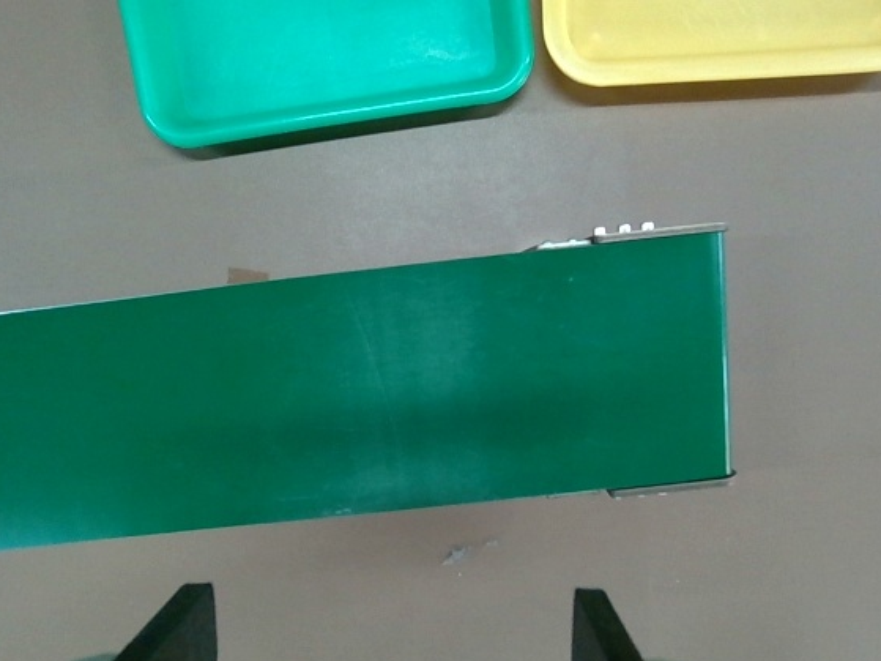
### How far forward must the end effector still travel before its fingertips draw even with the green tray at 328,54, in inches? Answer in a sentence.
Ignoring sideways offset, the green tray at 328,54 is ahead of the fingertips along the gripper's pointing direction by 10.6 in.

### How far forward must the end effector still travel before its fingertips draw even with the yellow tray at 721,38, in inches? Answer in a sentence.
Ignoring sideways offset, the yellow tray at 721,38 is ahead of the fingertips along the gripper's pointing direction by 10.4 in.

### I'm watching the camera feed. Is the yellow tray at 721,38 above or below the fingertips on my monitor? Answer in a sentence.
The yellow tray at 721,38 appears above the fingertips in the photo.

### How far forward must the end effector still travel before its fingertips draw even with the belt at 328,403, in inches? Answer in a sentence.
Ignoring sideways offset, the belt at 328,403 is ahead of the fingertips along the gripper's pointing direction by 8.3 in.

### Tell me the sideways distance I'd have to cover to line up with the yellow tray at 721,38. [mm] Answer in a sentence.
To line the gripper up with the yellow tray at 721,38, it needs to move 198 mm to the right.

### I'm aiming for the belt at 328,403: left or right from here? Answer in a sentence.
The side of the gripper that the belt at 328,403 is on is the left.

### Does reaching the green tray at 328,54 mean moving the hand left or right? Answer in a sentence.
With respect to the fingers, the green tray at 328,54 is located on the left.

